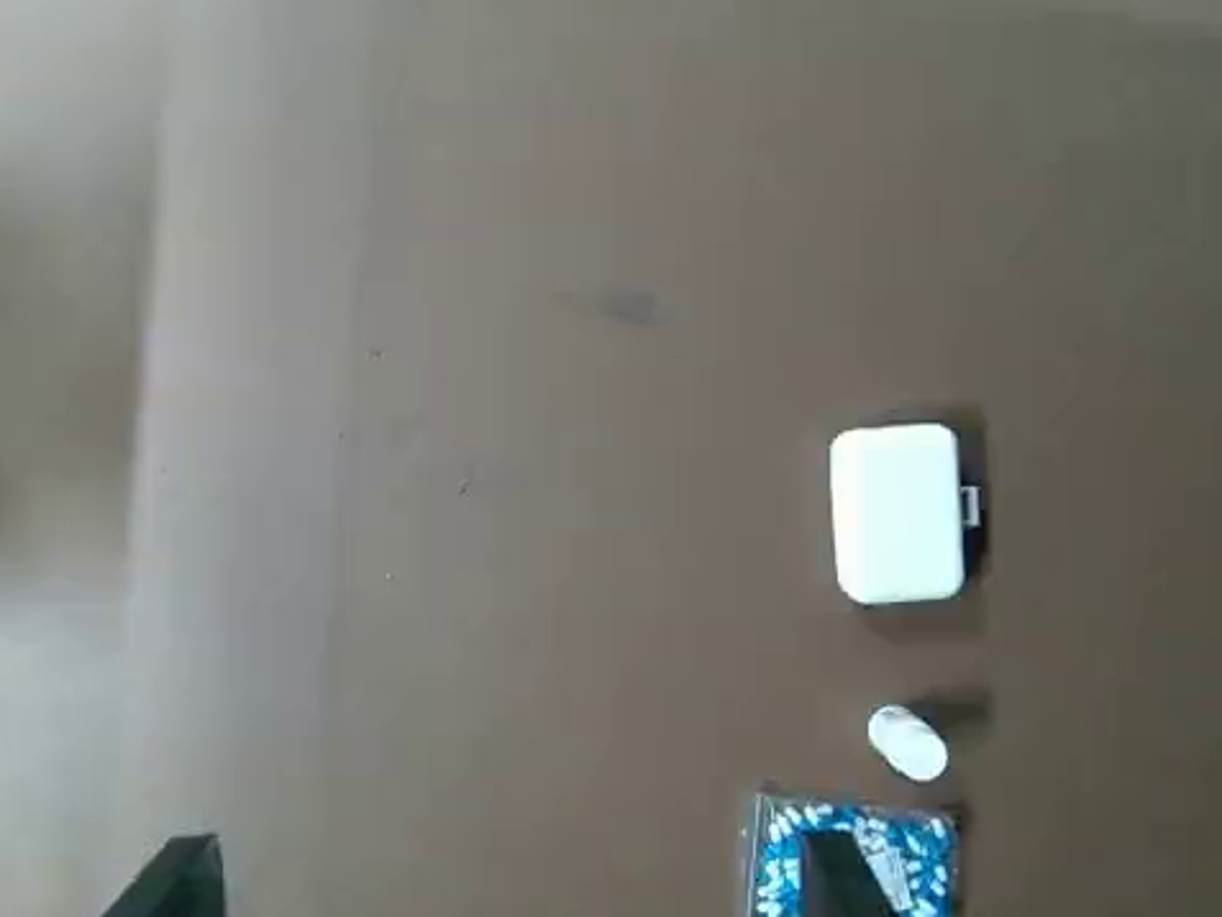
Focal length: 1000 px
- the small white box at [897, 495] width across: 7.8 cm
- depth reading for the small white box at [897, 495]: 60.8 cm
